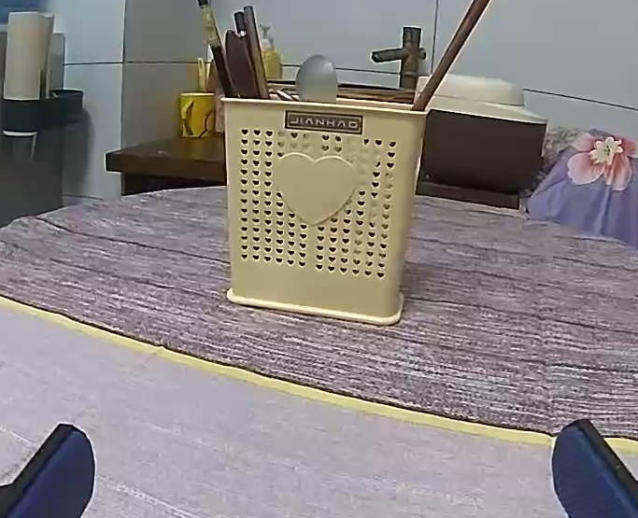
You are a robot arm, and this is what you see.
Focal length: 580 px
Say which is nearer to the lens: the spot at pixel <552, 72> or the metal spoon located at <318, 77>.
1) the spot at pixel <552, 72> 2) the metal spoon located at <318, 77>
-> 2
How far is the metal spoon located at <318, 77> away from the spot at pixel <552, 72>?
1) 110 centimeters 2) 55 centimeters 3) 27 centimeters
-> 1
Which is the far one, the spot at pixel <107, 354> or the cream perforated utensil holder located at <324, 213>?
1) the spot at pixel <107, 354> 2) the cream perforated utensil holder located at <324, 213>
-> 2
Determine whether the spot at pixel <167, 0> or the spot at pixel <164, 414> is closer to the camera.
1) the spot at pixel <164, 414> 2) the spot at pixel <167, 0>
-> 1
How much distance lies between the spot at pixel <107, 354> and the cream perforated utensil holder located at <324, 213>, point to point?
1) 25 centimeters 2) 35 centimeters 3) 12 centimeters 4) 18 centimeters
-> 4
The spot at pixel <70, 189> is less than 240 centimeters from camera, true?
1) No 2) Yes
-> 2
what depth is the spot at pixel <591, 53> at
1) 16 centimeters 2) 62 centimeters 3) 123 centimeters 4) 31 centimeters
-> 3
